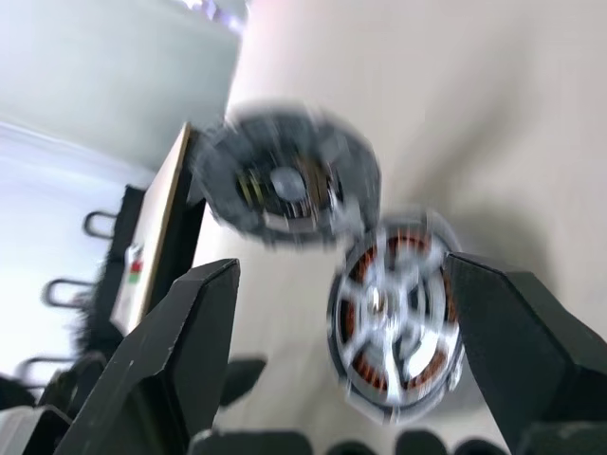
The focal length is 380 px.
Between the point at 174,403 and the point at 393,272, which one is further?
the point at 393,272

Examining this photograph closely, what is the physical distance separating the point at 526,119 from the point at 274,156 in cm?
11.0

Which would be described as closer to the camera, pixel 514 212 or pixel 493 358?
pixel 493 358

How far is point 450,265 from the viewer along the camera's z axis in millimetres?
105

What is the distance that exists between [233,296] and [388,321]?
0.096 m

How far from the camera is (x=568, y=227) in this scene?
136 millimetres

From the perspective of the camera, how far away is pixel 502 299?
78 millimetres

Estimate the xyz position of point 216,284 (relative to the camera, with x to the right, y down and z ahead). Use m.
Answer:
(-0.019, 0.013, 0.084)

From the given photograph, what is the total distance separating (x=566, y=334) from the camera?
6.5 centimetres

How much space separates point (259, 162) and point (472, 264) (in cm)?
10.8

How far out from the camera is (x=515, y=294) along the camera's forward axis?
0.075 metres

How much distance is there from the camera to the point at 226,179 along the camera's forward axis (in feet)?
0.595

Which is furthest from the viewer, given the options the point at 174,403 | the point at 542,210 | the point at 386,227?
the point at 386,227

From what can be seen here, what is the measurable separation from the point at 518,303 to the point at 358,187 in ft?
0.348

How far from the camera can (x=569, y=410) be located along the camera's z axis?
0.063m

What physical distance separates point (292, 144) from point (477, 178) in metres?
0.090

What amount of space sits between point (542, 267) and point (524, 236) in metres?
0.015

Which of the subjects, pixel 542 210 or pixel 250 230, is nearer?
pixel 542 210

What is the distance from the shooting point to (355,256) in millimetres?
198

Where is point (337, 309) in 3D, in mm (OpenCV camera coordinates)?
(19, 42, 196)

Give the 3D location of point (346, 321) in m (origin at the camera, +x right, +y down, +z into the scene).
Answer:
(0.023, 0.047, 0.191)

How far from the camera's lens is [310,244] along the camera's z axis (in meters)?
0.213

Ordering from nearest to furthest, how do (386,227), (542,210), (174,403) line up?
(174,403) < (542,210) < (386,227)
